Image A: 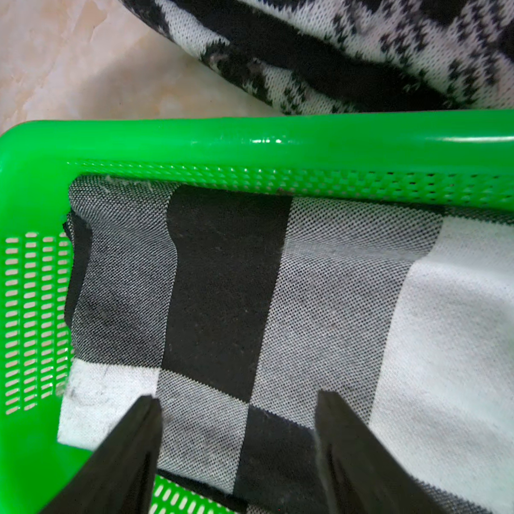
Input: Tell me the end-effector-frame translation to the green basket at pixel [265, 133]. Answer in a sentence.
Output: In the tool frame, the green basket at pixel [265, 133] is offset from the fingertips by 1.3 centimeters to the right, 7.6 centimeters up and 7.0 centimeters forward.
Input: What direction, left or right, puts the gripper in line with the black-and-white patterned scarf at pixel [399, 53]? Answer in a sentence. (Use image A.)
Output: Compared with the jaws, the black-and-white patterned scarf at pixel [399, 53] is off to the right.
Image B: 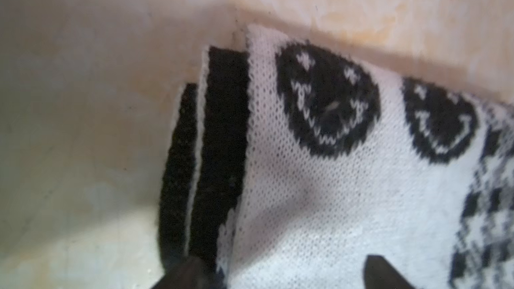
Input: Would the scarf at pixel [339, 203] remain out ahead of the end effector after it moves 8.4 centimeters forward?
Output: No.
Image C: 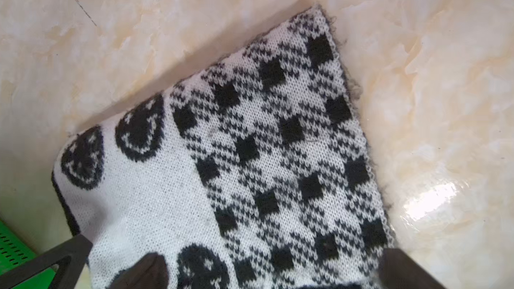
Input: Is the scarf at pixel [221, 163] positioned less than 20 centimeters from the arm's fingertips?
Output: Yes.
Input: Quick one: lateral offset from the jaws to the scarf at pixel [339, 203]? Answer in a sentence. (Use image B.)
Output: I need to move sideways to line up with the scarf at pixel [339, 203], and the move is 3.3 centimeters to the right.
